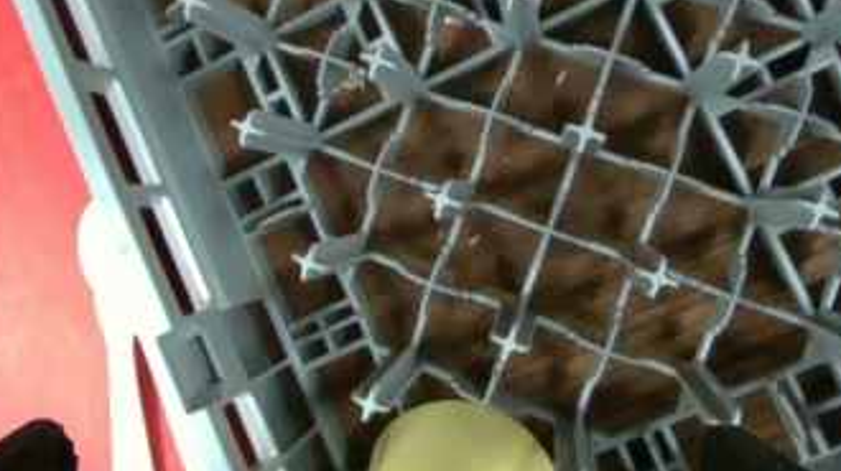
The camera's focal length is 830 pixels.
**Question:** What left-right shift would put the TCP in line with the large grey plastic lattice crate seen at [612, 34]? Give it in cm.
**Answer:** 9.7 cm to the right.

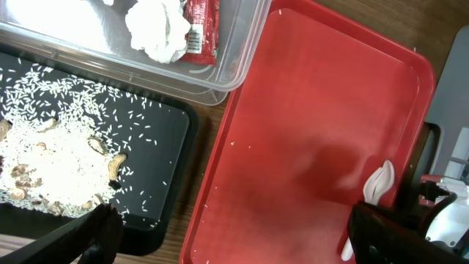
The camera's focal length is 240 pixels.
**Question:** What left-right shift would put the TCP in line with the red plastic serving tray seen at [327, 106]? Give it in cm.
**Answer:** 13.5 cm to the right.

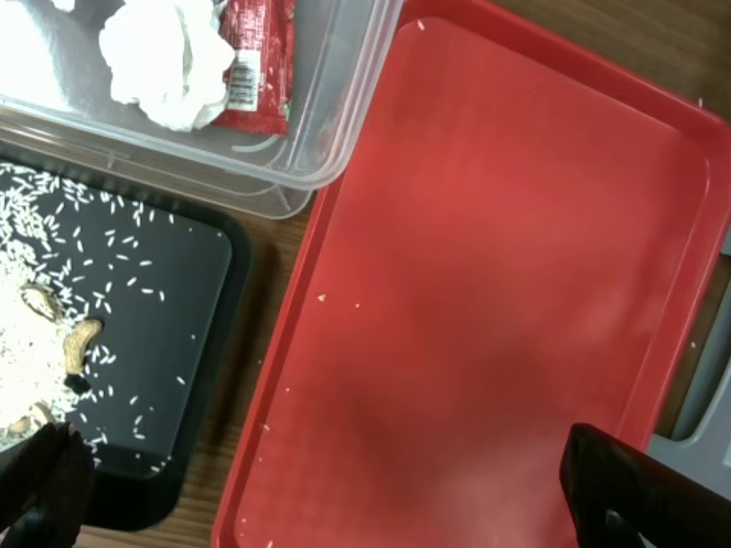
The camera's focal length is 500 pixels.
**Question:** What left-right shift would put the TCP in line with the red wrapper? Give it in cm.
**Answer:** 3.9 cm to the left.

